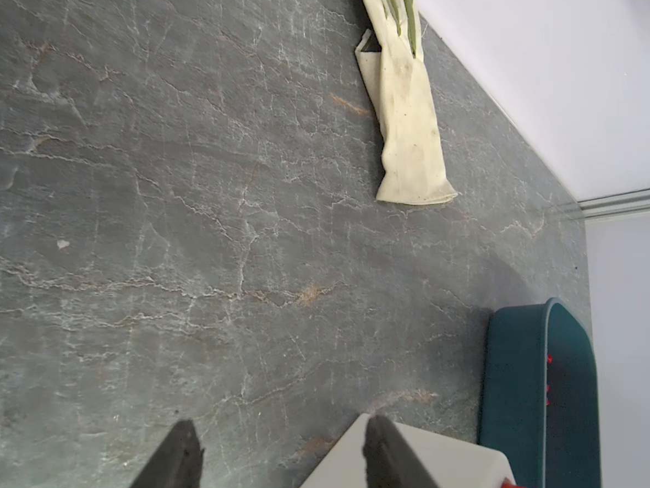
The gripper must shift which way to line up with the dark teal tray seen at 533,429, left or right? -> right
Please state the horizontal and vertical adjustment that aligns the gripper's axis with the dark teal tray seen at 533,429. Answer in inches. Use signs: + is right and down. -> [9.6, 8.9]
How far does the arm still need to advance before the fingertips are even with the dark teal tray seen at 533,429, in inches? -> 6.7
